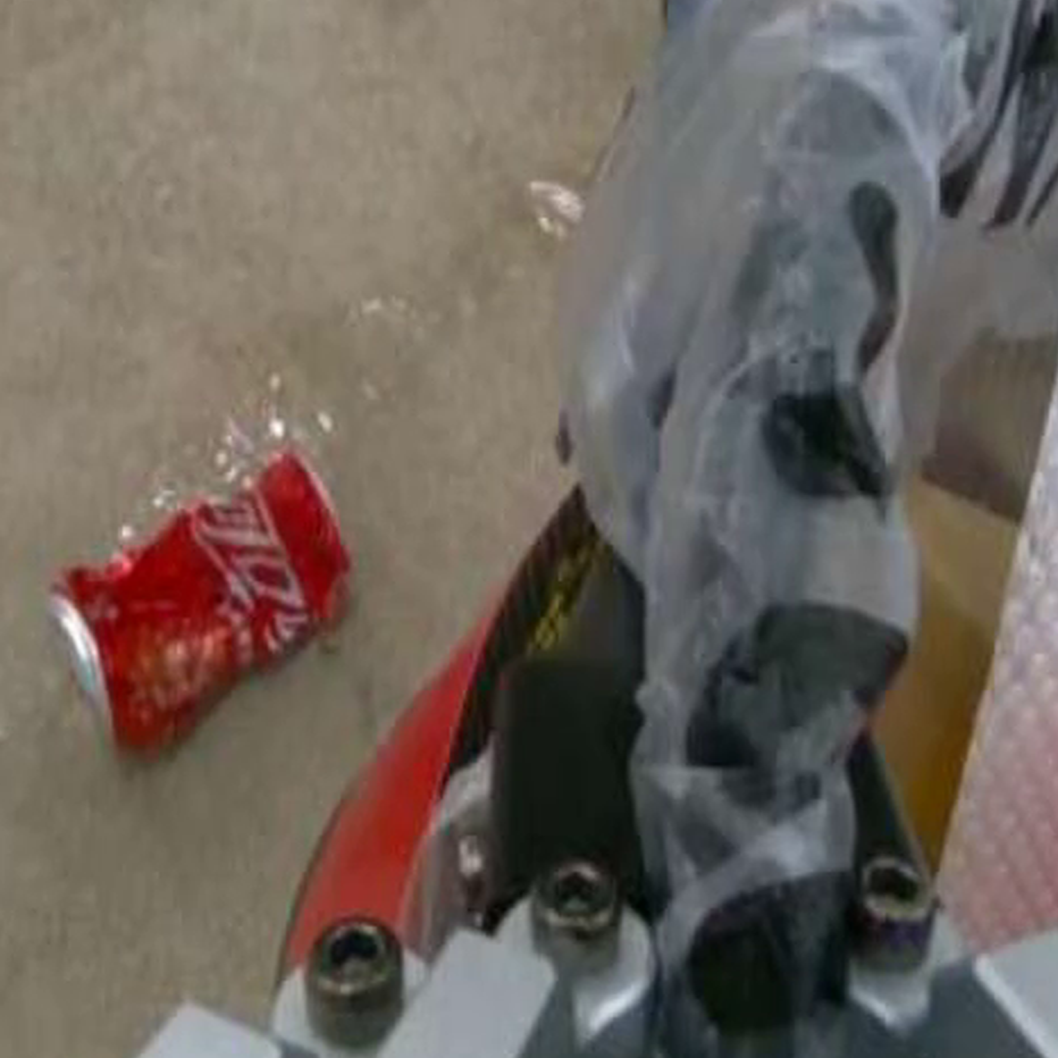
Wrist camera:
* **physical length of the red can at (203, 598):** 5 in.
